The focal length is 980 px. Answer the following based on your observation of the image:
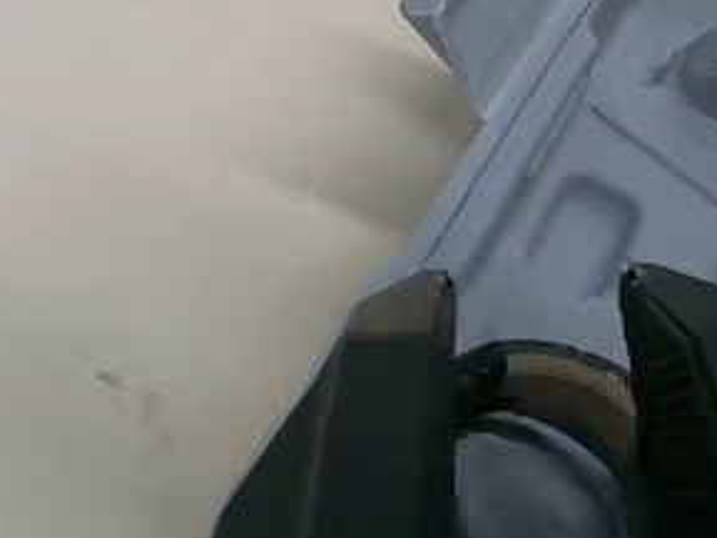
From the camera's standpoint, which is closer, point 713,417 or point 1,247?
point 713,417

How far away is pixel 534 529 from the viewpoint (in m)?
0.104

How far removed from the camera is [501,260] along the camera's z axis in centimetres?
13.4

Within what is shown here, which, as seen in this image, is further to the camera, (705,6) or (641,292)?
(705,6)

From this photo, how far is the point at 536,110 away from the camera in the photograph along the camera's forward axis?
142mm

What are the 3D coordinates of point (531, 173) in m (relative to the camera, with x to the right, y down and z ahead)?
(0.026, -0.014, 0.145)

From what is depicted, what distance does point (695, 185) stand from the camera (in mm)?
151

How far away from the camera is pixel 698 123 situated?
0.514 feet

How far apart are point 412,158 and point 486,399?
0.219 feet

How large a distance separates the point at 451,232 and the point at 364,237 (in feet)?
0.091

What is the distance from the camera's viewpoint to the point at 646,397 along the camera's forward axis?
8.6 centimetres

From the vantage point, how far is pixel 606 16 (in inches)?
6.50

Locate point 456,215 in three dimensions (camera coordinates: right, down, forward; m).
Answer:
(0.013, -0.007, 0.130)

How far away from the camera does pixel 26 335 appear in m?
0.135

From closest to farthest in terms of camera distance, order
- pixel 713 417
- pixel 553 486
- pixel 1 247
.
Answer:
pixel 713 417, pixel 553 486, pixel 1 247

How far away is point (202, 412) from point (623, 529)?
0.185 feet

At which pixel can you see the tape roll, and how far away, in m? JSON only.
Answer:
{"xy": [543, 369], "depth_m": 0.108}
